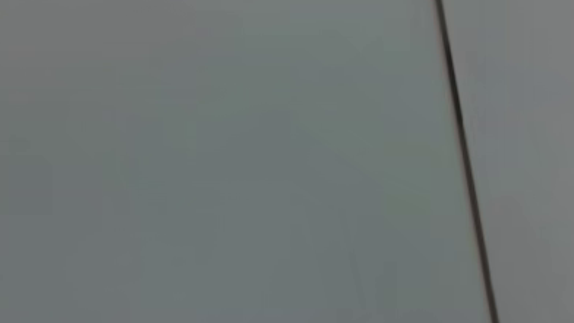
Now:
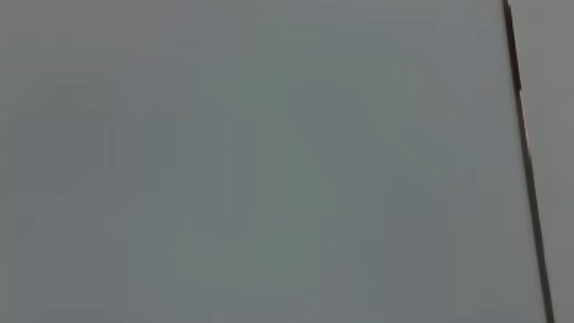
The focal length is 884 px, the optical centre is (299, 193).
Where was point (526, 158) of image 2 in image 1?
[470, 182]
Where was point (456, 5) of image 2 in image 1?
[398, 35]
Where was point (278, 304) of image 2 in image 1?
out of view
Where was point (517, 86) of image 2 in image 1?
[459, 113]
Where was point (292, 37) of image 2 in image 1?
[241, 68]
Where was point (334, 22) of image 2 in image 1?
[282, 53]
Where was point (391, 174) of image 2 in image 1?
[341, 200]
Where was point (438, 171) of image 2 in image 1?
[386, 196]
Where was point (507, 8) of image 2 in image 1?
[447, 38]
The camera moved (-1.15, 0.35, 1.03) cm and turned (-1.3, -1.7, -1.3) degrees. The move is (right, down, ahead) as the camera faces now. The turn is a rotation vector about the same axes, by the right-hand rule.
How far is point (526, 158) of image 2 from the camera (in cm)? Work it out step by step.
In image 1: (470, 182)
Lens distortion: small
Without the rotation = (470, 182) rotated by (1.3, 1.7, 1.3) degrees = (498, 166)
Parallax in x = 498 - 526 = -28 px
Pixels from centre = 498 - 299 = 199 px
Depth = (focal length * move right - pixels from centre * move ahead) / parallax = (884 * (-1.15) - 199 * 1.03) / (-28) = (-1016.6 - 204.97) / (-28) = -1221.57 / (-28) = 43.6 cm
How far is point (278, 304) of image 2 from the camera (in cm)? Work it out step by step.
In image 1: out of view, so can't triangulate
Depth by eye ≈ 50.4 cm
